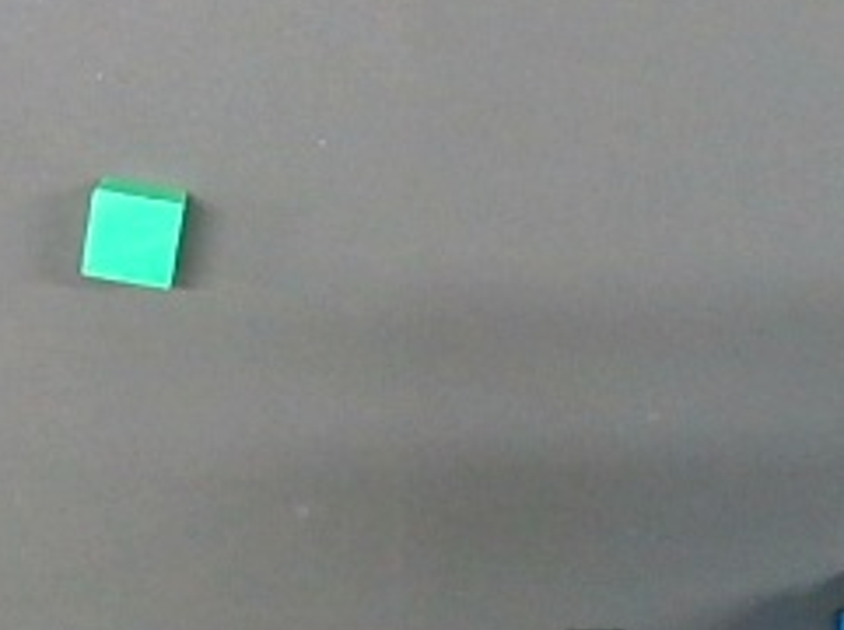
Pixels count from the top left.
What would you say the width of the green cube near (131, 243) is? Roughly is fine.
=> In reality, the green cube near (131, 243) is 4 cm wide.
